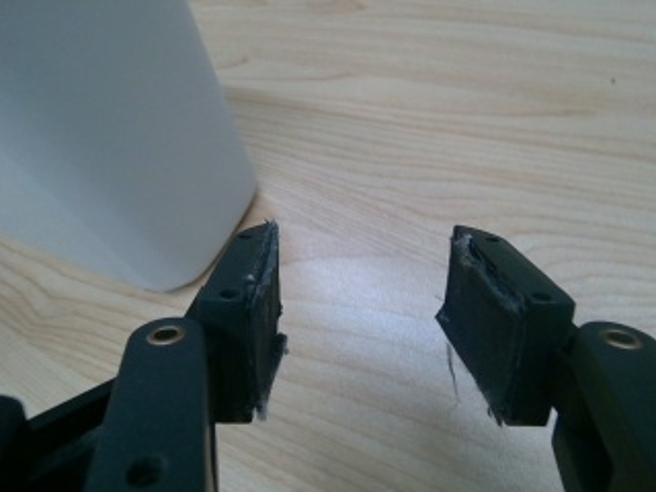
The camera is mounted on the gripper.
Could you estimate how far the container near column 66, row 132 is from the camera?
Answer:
4.2in, roughly.
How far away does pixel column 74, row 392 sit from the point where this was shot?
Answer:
It's roughly 6.2in from the lens.
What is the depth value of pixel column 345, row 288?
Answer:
Around 6.4in.
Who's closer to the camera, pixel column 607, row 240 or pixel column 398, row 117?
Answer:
Pixel column 607, row 240 is closer to the camera.
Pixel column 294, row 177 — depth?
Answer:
It's about 7.7in away.
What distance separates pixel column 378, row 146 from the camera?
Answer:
Approximately 7.8in.
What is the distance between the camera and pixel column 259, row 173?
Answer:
Its depth is about 7.9in.
